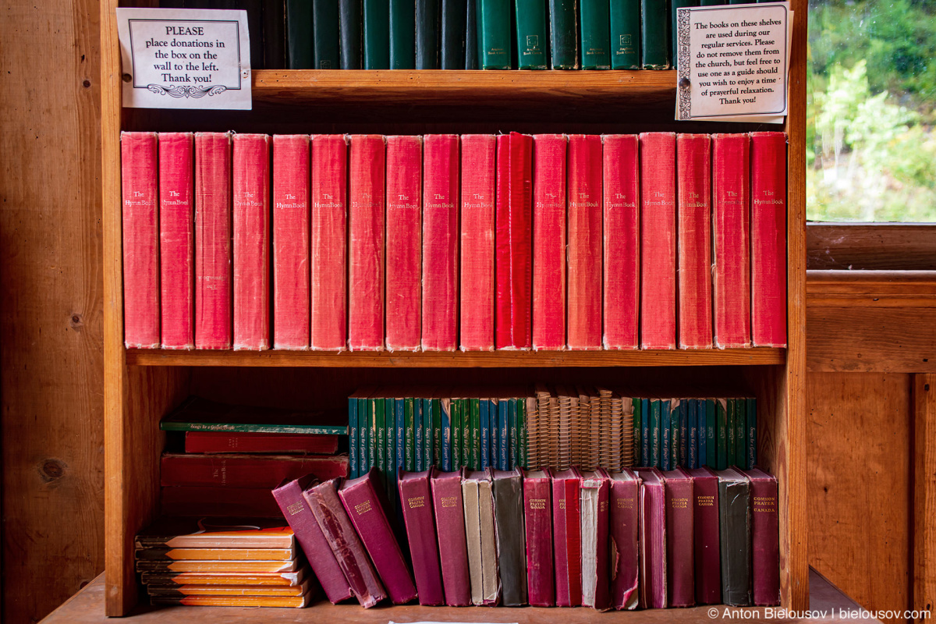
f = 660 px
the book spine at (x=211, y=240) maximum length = 8.3 inches.
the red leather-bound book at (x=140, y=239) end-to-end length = 8.3 inches.
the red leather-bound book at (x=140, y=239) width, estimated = 1.3 inches.
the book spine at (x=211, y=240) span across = 1.4 inches.
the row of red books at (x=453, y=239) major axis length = 25.7 inches.
